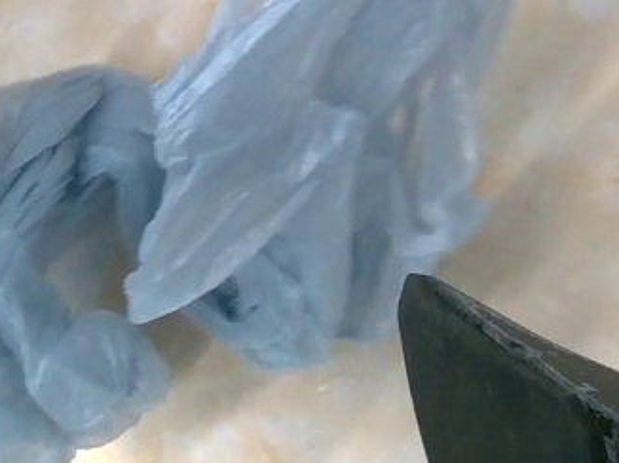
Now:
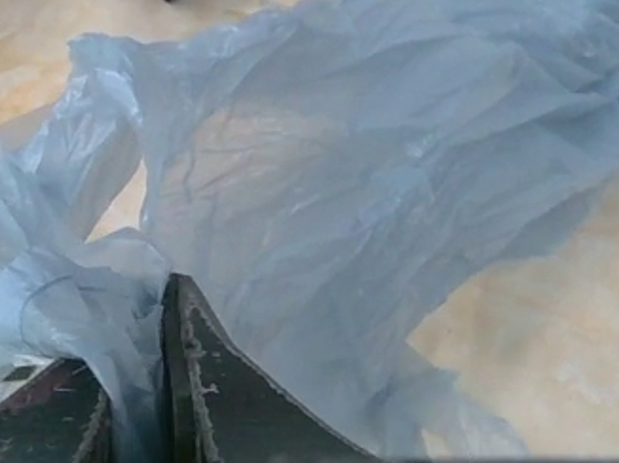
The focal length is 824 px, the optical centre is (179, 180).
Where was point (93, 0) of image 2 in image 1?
out of view
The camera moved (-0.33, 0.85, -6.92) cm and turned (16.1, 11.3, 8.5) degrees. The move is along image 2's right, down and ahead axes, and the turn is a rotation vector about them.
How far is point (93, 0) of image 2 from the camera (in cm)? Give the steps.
Same point in image 1: out of view, so can't triangulate
Depth by eye ≈ 44.7 cm
